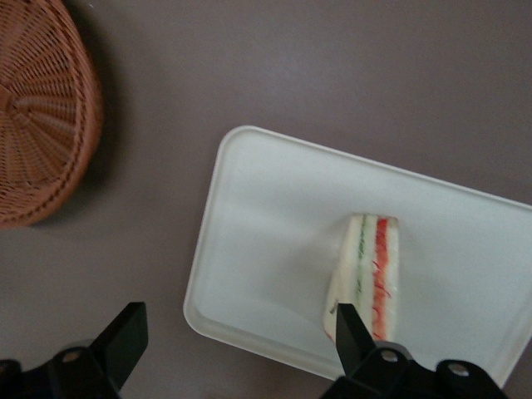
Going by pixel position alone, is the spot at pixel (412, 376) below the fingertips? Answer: yes
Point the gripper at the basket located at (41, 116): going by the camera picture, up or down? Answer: up
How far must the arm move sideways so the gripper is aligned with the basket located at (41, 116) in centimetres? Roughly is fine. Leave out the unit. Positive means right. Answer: -25
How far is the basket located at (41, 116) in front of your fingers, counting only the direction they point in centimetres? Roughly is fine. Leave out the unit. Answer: 23
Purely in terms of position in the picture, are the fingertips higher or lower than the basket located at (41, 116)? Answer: lower
